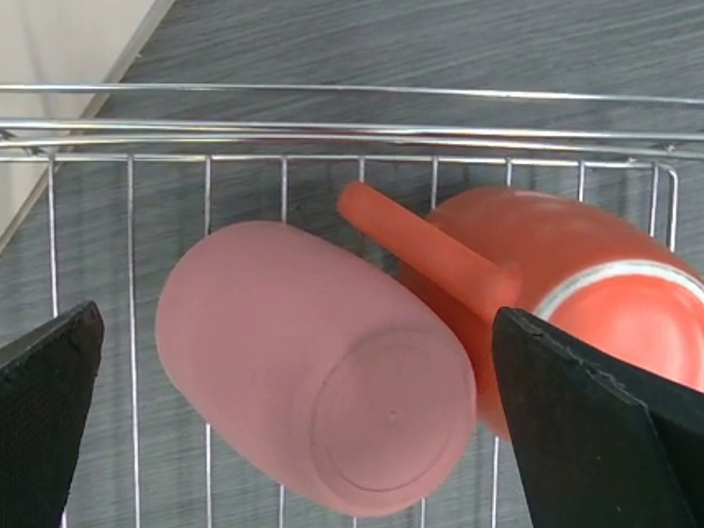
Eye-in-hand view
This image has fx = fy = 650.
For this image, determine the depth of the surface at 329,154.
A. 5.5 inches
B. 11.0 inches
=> B
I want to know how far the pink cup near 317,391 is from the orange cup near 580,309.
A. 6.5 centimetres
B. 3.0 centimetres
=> A
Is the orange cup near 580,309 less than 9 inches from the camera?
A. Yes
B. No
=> A
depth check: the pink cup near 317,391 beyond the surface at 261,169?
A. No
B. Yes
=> A
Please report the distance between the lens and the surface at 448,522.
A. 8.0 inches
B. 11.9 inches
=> B
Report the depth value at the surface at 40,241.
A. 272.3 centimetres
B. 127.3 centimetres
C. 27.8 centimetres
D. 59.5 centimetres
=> C
